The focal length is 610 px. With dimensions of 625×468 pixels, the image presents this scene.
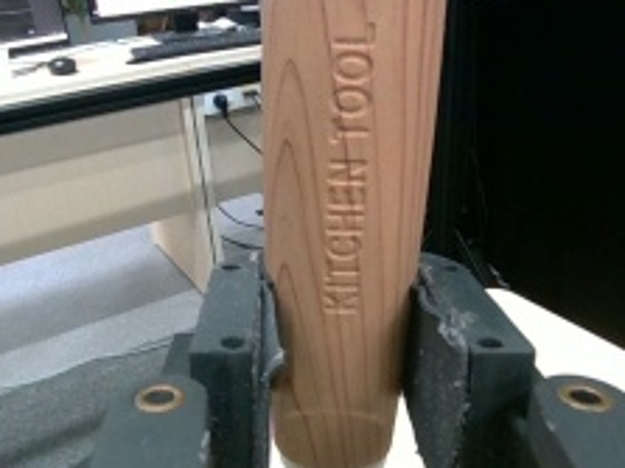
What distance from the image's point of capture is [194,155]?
166.8 cm

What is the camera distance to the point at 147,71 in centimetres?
140.9

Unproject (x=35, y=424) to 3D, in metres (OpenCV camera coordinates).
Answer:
(-0.688, 0.472, 1.456)

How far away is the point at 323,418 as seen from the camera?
0.103 meters

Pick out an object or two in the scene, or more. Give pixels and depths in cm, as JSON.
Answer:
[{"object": "handle", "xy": [351, 186], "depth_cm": 9.2}]

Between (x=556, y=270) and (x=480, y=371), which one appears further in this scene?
(x=556, y=270)

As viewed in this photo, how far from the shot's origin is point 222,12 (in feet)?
6.425

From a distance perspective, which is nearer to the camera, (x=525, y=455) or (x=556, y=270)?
(x=525, y=455)

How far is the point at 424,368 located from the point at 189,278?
2026 mm

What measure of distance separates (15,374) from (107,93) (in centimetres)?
85.5

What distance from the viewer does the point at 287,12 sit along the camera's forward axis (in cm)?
8.8

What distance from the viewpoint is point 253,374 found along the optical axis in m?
0.078

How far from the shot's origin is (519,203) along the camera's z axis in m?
1.096

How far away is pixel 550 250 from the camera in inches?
41.89

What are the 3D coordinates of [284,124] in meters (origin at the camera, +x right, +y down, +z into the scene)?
(-0.004, -0.016, 0.092)

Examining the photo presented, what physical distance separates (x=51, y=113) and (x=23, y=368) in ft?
2.587

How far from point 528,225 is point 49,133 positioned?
1.116 metres
